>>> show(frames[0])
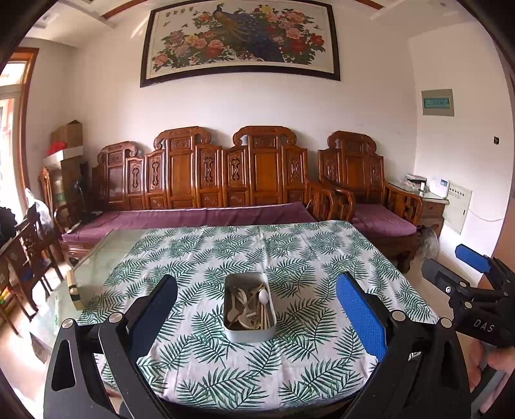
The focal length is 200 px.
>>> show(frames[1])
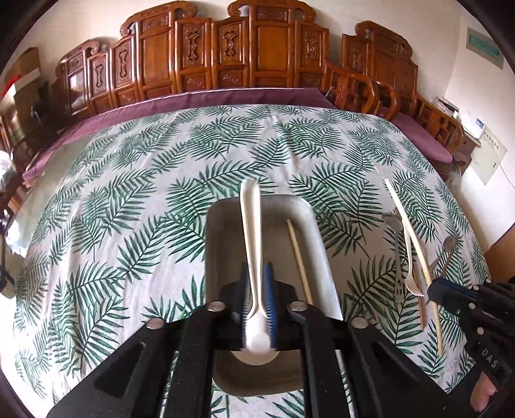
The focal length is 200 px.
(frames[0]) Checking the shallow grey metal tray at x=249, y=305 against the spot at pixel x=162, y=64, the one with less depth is the shallow grey metal tray at x=249, y=305.
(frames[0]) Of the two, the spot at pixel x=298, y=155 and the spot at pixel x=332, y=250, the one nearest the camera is the spot at pixel x=332, y=250.
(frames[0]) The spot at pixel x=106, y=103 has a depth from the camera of 1291 millimetres.
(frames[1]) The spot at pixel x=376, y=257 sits 249 millimetres from the camera.
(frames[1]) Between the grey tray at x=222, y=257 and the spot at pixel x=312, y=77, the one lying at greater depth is the spot at pixel x=312, y=77.
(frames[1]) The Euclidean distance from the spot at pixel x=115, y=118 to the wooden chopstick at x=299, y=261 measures 1189 millimetres.
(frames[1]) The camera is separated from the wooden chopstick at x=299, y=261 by 239 millimetres.
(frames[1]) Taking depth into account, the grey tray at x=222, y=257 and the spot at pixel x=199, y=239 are 48 millimetres apart.
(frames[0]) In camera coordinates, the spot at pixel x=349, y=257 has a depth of 717 millimetres.
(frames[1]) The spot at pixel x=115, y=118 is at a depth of 799 millimetres.
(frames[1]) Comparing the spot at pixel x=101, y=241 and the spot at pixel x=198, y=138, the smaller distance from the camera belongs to the spot at pixel x=101, y=241.
